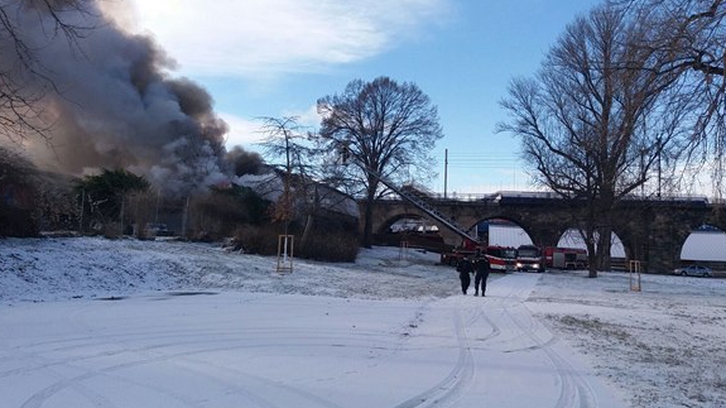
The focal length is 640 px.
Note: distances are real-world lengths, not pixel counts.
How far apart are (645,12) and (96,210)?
102 feet

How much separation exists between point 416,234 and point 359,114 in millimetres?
19199

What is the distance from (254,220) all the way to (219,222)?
3.01 metres

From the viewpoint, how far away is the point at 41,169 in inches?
1103

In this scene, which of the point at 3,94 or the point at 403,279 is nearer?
the point at 3,94

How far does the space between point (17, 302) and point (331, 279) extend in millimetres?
14094

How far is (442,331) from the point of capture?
13741mm

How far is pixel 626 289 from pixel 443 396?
28.9 m

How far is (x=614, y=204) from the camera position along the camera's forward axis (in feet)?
142

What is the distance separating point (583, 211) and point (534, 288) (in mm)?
18161

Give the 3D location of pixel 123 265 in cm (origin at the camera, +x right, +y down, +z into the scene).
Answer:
(-816, 210, 2177)

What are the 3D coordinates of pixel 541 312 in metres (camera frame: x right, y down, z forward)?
(5.16, 3.15, 18.59)

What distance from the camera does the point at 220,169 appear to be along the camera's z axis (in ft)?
158

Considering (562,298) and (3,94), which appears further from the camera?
(562,298)

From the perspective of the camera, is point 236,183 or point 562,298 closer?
point 562,298

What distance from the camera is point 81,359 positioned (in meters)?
9.01

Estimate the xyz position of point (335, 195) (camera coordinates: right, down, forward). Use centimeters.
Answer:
(-206, -66, 4731)

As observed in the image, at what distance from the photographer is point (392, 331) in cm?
1341

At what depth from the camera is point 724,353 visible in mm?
12319

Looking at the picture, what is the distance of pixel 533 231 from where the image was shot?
69.6 metres

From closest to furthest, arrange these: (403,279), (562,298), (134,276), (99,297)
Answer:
(99,297), (134,276), (562,298), (403,279)

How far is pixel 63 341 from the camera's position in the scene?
1032 centimetres

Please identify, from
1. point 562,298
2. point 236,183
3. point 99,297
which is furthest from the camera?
point 236,183
